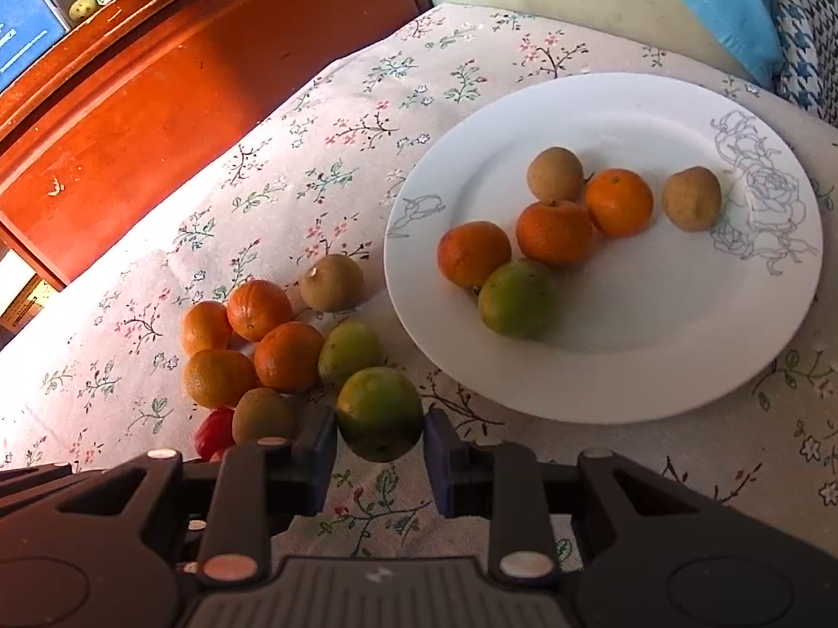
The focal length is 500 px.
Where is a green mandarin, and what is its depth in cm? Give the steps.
Pixel: (380, 413)
Endpoints: (356, 372), (403, 454)
Size in pixels = sqrt((403 - 356)**2 + (454 - 372)**2) = 95 px
Physical size ~ 2.7 cm
Depth = focal length * physical size / size in pixels = 500 * 2.7 / 95 = 14.2 cm
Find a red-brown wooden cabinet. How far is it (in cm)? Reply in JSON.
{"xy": [169, 98], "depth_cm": 37.1}
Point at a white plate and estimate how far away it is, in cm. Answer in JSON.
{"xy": [655, 334], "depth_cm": 16.7}
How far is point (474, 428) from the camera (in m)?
0.183
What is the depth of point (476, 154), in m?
0.260
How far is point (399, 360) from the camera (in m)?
0.215
